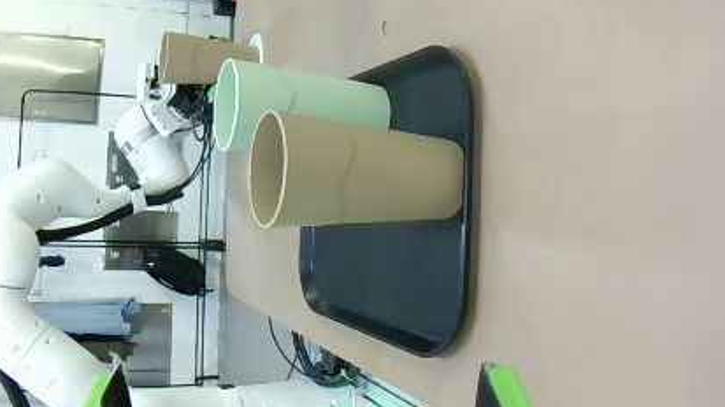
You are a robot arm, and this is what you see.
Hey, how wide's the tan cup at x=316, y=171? 6.9 cm
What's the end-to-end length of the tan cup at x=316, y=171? 16.8 cm
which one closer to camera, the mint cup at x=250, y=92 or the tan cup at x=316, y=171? The tan cup
